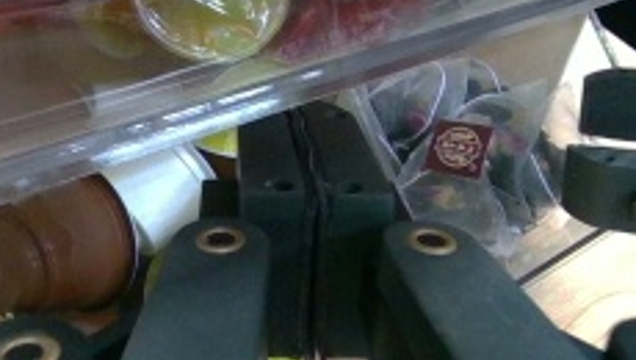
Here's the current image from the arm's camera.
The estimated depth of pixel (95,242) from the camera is 0.170m.
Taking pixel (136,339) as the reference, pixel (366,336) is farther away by 0.030m.
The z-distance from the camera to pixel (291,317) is 0.089m.
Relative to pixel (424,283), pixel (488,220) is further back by 0.171m.
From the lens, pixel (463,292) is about 0.070m away.
